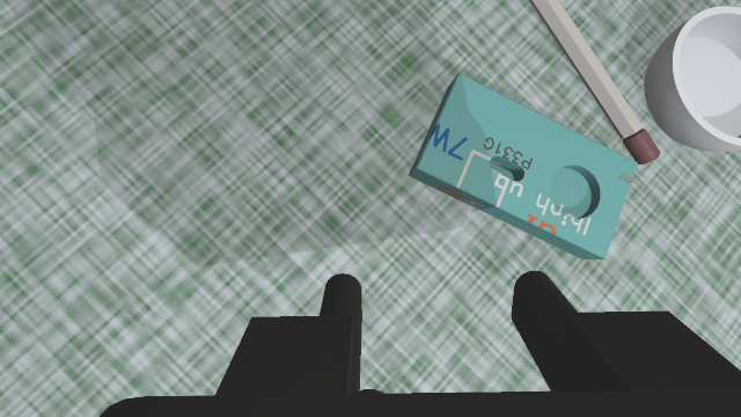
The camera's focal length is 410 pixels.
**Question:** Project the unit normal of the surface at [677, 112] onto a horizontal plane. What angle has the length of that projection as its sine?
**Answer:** 87°.

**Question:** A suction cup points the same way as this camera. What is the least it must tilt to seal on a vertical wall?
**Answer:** 79°.

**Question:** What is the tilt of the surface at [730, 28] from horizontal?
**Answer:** 83°.

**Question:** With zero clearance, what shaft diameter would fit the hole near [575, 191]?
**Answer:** 1.8 cm.

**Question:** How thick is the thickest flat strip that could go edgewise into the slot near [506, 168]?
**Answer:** 0.6 cm.

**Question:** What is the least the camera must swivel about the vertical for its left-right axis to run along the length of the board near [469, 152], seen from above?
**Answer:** 24°.

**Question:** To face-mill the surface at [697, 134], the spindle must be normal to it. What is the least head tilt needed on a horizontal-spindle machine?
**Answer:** 4°.

